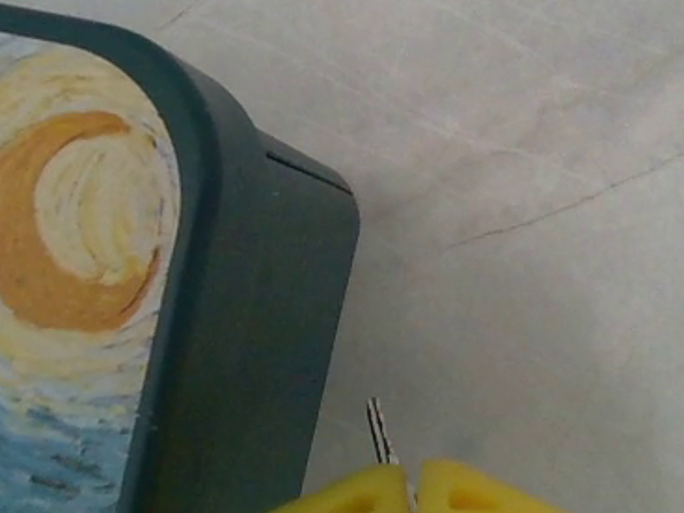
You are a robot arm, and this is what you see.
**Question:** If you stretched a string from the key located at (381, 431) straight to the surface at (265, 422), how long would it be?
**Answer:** ~0.039 m

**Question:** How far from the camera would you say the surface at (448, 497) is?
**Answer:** ~0.082 m

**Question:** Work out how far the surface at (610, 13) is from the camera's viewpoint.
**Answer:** ~0.128 m

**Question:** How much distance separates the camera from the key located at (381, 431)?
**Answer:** ~0.136 m

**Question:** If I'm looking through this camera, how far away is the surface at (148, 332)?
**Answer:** ~0.073 m

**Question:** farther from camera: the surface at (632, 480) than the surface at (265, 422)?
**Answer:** yes

